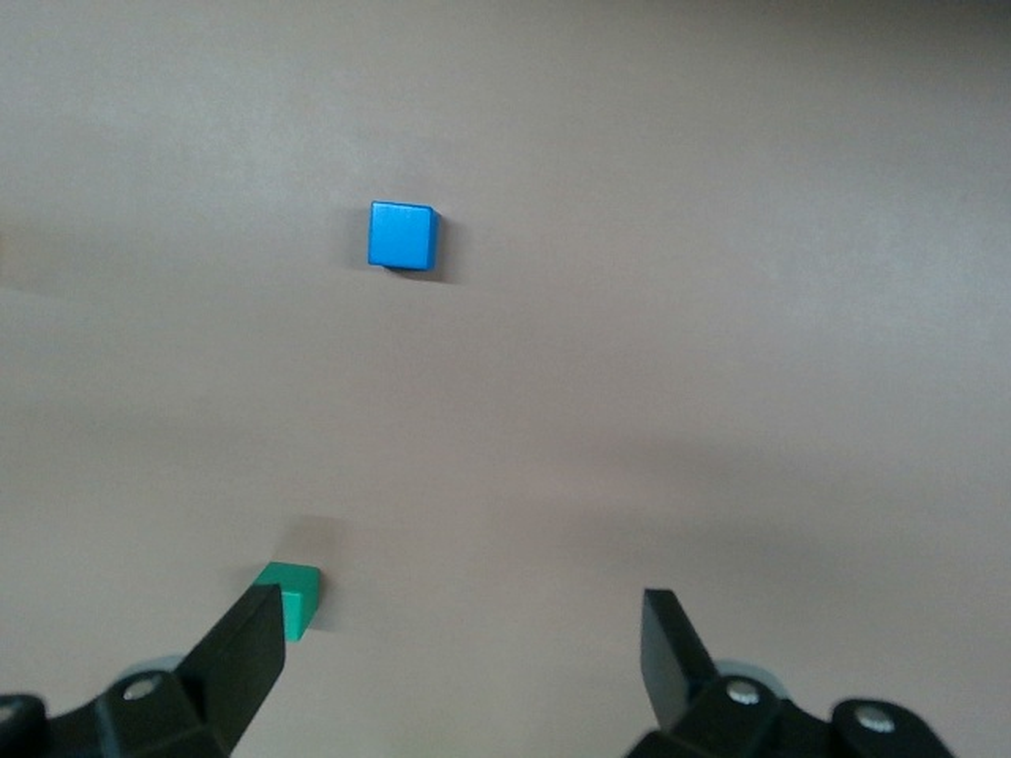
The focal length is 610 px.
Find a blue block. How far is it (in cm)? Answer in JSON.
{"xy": [402, 229], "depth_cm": 48.6}
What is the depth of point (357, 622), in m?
0.600
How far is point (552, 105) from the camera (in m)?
0.514
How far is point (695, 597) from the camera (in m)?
0.594
